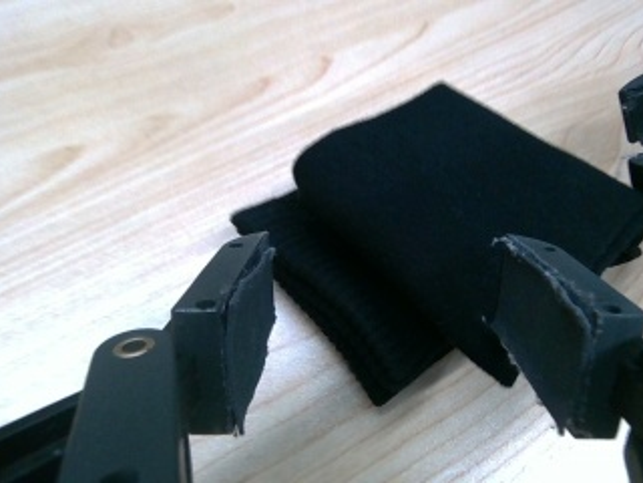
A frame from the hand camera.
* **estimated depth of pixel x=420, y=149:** 0.136 m.
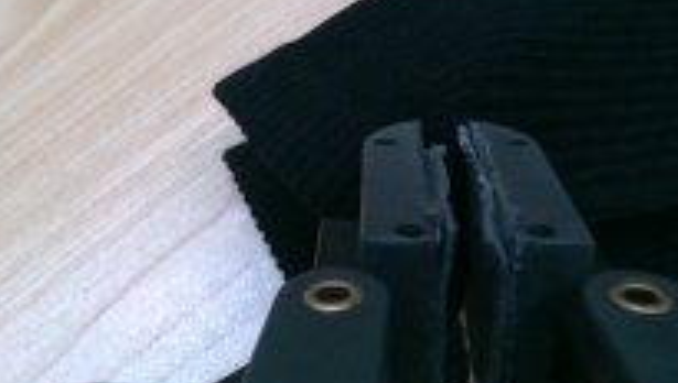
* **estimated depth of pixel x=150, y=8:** 0.204 m.
